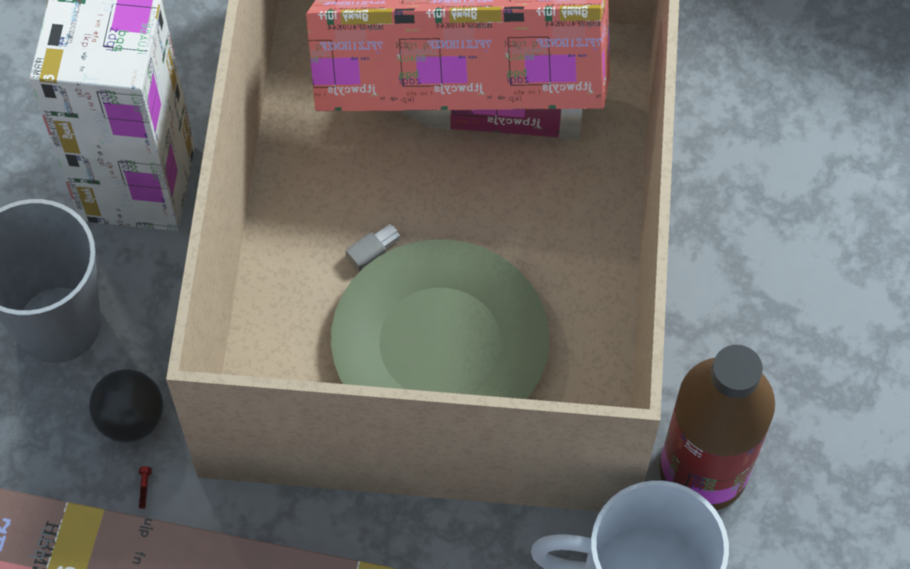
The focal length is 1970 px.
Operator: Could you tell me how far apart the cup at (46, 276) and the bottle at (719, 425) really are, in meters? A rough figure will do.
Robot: 0.5 meters
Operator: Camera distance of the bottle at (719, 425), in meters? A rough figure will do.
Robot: 1.2 meters
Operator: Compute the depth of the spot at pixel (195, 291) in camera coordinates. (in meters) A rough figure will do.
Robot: 1.2 meters
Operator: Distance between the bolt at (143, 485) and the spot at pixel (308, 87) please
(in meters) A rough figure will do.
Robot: 0.3 meters
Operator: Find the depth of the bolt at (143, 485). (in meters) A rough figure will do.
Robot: 1.3 meters
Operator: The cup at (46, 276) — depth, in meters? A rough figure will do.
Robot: 1.4 meters
